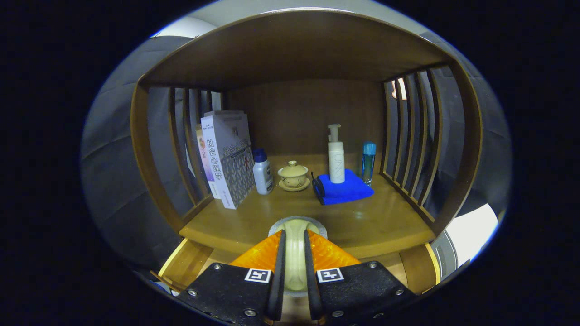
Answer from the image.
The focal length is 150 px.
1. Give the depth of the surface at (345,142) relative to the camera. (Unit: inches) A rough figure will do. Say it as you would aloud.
eighteen inches
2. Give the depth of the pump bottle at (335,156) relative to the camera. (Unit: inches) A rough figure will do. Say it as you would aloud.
fifteen inches
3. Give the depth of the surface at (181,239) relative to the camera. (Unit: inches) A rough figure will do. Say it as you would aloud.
nine inches
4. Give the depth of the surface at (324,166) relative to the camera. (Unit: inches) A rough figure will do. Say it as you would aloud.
nineteen inches
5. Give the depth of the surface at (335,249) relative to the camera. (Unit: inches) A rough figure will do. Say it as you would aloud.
four inches
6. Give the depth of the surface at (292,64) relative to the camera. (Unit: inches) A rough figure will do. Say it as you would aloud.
ten inches
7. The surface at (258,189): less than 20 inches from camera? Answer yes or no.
yes
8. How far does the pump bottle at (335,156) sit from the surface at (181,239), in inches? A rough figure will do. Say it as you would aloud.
eighteen inches
